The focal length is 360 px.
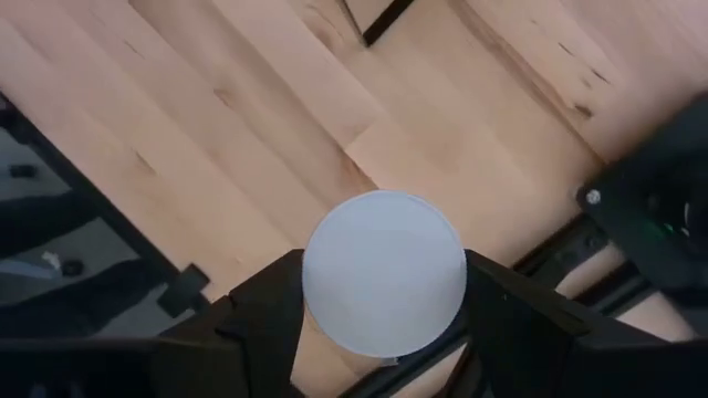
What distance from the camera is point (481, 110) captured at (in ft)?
0.90

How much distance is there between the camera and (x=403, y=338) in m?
0.10

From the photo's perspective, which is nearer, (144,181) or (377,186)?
(377,186)

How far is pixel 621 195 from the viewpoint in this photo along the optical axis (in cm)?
25.0

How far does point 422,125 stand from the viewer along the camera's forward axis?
11.07 inches

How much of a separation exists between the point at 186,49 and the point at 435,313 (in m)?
0.30

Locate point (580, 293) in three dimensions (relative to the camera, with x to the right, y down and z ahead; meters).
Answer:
(0.183, 0.073, 0.284)

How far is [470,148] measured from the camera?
0.28m

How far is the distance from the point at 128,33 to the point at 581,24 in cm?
35.4

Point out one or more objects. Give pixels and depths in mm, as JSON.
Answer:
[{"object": "white cap", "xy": [383, 274], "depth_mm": 99}]

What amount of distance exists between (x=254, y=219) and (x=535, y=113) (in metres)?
0.24

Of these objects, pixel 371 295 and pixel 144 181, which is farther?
pixel 144 181

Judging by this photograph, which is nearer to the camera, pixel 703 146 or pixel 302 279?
pixel 302 279

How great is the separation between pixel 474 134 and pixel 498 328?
8.67 inches

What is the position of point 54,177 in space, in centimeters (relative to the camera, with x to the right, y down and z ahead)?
(-28.1, -2.3, 33.9)

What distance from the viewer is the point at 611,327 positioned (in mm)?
62

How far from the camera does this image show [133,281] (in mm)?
358

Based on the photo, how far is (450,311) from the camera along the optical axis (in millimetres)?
98
